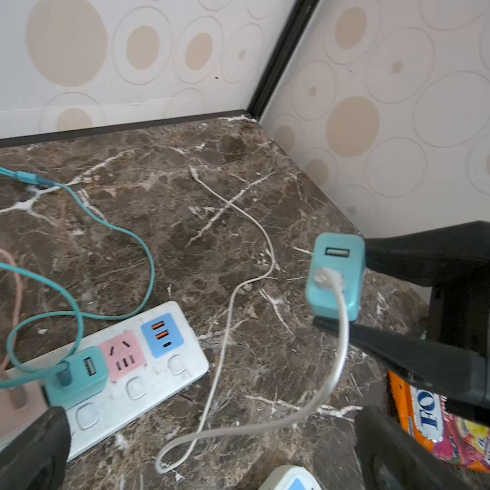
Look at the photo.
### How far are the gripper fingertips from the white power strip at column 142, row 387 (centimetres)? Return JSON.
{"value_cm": 18.1}

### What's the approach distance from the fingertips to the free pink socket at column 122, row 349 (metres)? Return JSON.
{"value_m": 0.144}

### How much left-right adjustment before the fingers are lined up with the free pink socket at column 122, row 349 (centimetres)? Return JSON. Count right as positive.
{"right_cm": -8.0}

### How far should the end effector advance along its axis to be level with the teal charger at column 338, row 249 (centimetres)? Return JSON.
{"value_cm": 8.3}

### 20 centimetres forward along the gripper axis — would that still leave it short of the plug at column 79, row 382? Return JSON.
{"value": false}

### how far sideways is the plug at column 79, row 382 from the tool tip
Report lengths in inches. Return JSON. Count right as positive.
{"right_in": -3.6}

